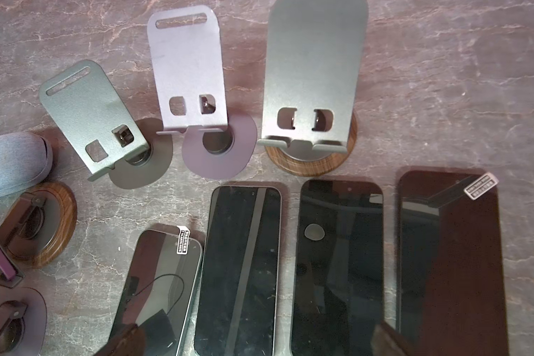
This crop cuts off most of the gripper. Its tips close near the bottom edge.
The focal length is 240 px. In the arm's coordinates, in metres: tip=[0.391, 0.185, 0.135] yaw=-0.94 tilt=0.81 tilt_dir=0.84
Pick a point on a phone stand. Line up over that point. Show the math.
Phone stand: pixel (316, 28)
Spot straight below the gripper: (279, 310)
Offset right in the picture ≈ 0.042 m
Offset up in the picture ≈ 0.178 m
Picture right, in the arm's axes = (cos(yaw), sin(yaw)) = (cos(-0.94), sin(-0.94)) = (0.590, -0.808)
Picture up, in the arm's axes = (-sin(yaw), cos(yaw)) = (0.808, 0.590)
Move = offset right × picture right + offset up × picture up = 0.042 × (0.590, -0.808) + 0.178 × (0.808, 0.590) = (0.169, 0.071) m
New position = tip + move = (0.391, 0.185) + (0.169, 0.071) = (0.560, 0.256) m
Length of the move = √(0.169² + 0.071²) = 0.183 m
Lined up already (within 0.02 m)? 0.183 ≥ 0.02, so no
